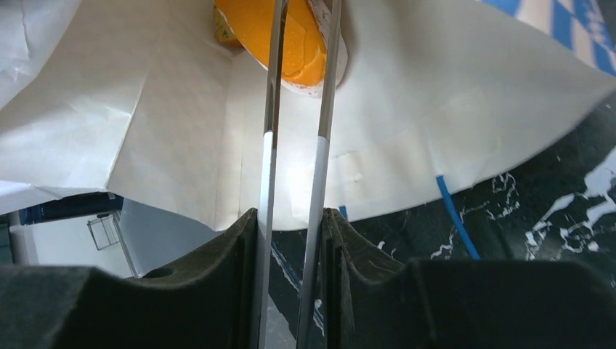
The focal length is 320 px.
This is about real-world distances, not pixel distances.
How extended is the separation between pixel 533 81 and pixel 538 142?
3.6 cm

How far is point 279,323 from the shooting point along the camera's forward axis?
0.38m

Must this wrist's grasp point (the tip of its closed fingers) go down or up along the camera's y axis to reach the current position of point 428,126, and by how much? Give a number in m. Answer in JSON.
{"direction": "up", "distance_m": 0.054}

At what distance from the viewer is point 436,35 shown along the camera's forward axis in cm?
20.9

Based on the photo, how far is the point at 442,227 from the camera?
0.753 feet

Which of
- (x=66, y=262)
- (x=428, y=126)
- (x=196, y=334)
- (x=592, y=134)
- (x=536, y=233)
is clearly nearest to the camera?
(x=196, y=334)

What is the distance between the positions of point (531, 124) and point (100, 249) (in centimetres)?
278.2

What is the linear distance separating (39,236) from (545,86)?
2832mm

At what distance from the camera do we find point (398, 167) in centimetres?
24.3

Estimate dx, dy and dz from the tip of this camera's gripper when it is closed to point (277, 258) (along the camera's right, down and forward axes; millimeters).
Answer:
(-28, 76, 217)

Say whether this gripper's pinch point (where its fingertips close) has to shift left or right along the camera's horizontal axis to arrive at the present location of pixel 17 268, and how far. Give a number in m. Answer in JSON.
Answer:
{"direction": "left", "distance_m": 0.023}

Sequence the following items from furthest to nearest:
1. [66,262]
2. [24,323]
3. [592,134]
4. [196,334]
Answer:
1. [66,262]
2. [592,134]
3. [196,334]
4. [24,323]

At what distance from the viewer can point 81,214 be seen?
74.3 cm

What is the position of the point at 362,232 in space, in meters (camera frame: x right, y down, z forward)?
(0.048, 0.048, 0.280)

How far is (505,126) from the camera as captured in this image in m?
0.20

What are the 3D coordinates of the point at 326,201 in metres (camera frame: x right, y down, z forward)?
(0.016, 0.021, 0.277)

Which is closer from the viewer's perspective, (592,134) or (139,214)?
(592,134)

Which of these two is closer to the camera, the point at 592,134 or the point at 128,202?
the point at 592,134

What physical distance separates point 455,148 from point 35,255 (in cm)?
272.1

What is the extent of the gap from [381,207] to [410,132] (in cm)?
6.5

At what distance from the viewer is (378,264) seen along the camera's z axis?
79mm

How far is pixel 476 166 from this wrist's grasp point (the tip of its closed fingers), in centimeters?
13.9

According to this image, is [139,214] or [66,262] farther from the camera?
[66,262]

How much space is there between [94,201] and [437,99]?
0.83m

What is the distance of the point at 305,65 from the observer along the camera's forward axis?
0.22 m

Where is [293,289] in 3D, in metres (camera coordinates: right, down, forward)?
(-0.017, 0.124, 0.351)

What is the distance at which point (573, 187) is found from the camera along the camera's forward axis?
176mm
